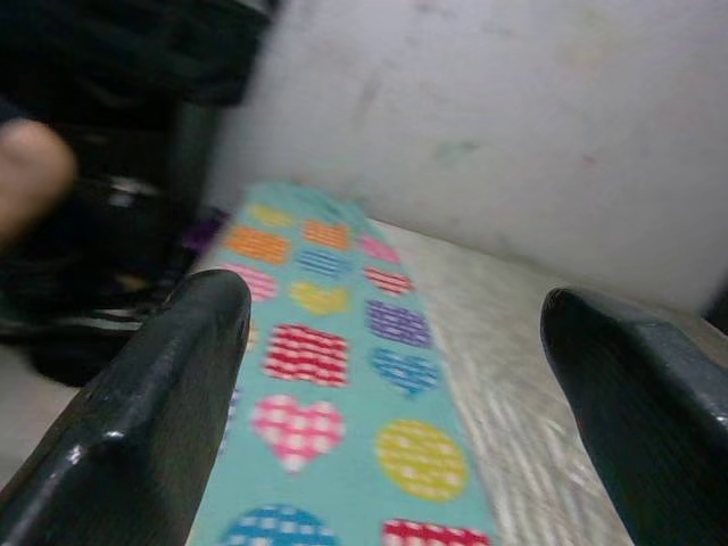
**Question:** closer one? the spot at pixel (x=340, y=529) / the spot at pixel (x=372, y=460)
Tell me briefly.
**Answer:** The spot at pixel (x=340, y=529) is nearer.

**Question:** Let me check the distance from the spot at pixel (x=643, y=329) to the spot at pixel (x=340, y=529). Tell me briefly.
**Answer:** Around 502 millimeters, point to point.

**Question:** Please estimate how far the spot at pixel (x=214, y=21) lies from the spot at pixel (x=342, y=381). Tell me briefly.
**Answer:** About 746 millimeters apart.

